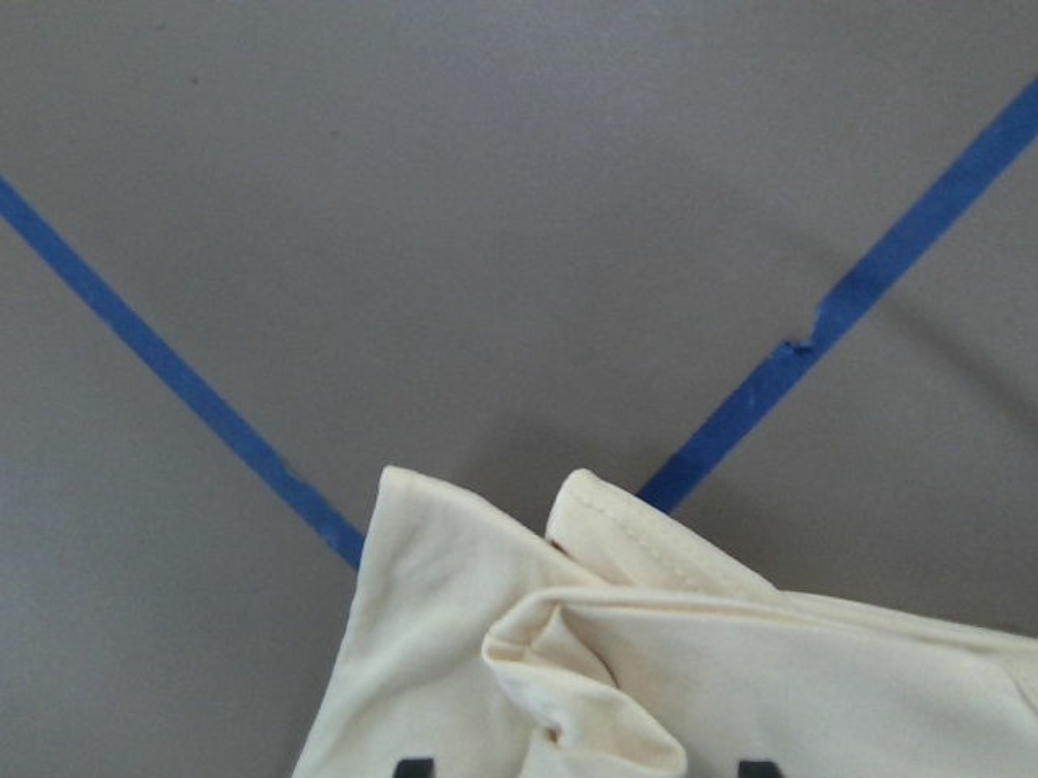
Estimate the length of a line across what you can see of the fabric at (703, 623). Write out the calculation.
True size ~ 15.2 cm
Edges: (349, 623), (949, 623)
Apparent size = 949 - 349 = 600 px
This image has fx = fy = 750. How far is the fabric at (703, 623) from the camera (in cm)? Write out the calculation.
Distance = focal length * true size / apparent size = 750 * 15.2 / 600 = 19.0 cm
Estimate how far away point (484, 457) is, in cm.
21.2
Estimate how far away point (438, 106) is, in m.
0.21
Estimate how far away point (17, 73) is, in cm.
24.7
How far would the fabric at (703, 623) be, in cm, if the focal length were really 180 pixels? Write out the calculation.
Distance = focal length * true size / apparent size = 180 * 15.2 / 600 = 4.6 cm
